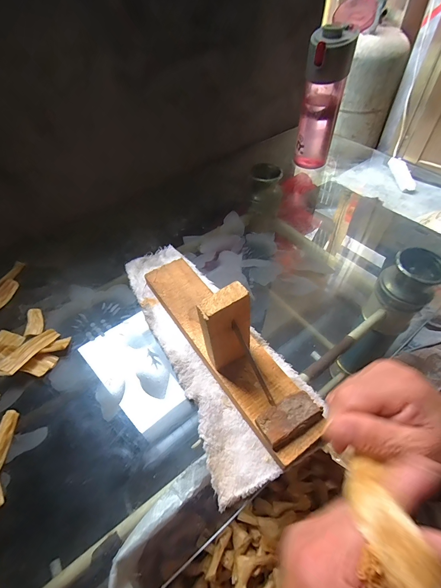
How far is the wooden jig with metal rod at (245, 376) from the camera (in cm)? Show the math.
Opposite edges: (176, 259), (312, 448)
Real size ≈ 24.0 cm
Size in pixels = sqrt((312 - 176)^2 + (448 - 259)^2) = 233 px
Focal length ≈ 300 px
Distance from the camera = focal length * real size / size in pixels = 300 * 24.0 / 233 = 30.9 cm
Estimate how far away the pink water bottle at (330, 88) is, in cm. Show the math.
Opposite edges: (336, 24), (300, 168)
Real size ≈ 27.2 cm
Size in pixels = sqrt((336 - 300)^2 + (168 - 24)^2) = 148 px
Distance from the camera = focal length * real size / size in pixels = 300 * 27.2 / 148 = 55.1 cm
